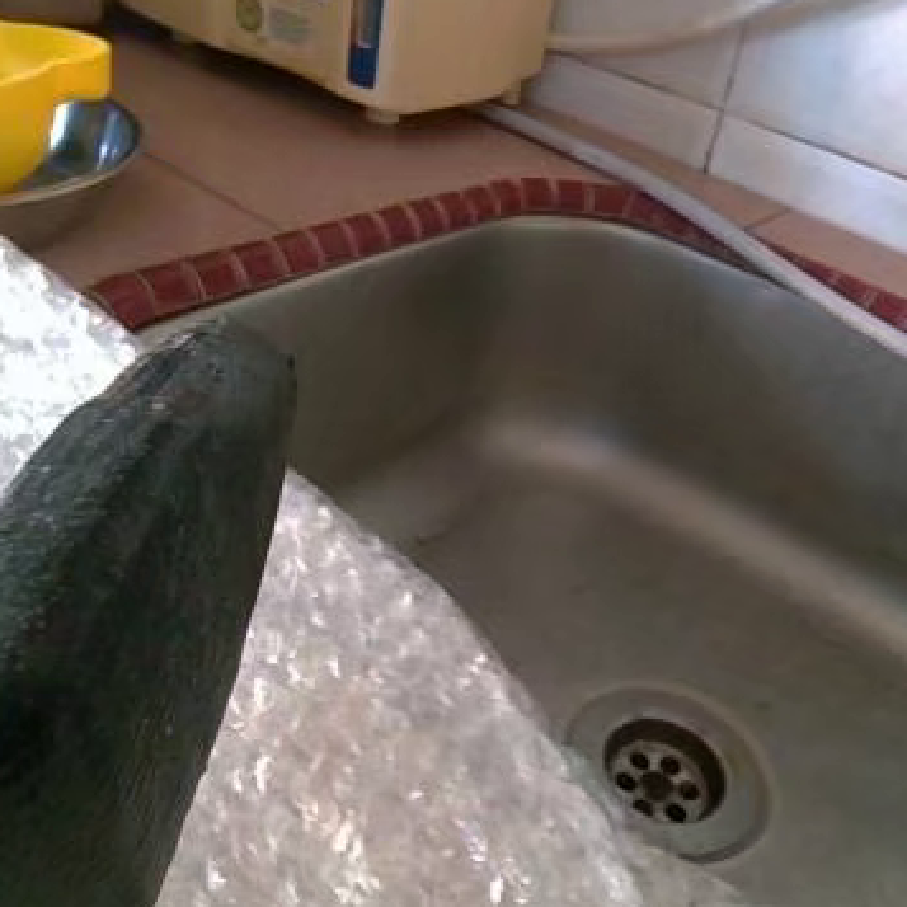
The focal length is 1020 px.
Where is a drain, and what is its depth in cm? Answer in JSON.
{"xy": [679, 765], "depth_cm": 41.9}
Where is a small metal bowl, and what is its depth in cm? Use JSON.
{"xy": [92, 135], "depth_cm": 37.5}
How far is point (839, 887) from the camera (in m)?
0.38
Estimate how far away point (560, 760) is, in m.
0.16
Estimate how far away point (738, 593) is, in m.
0.50
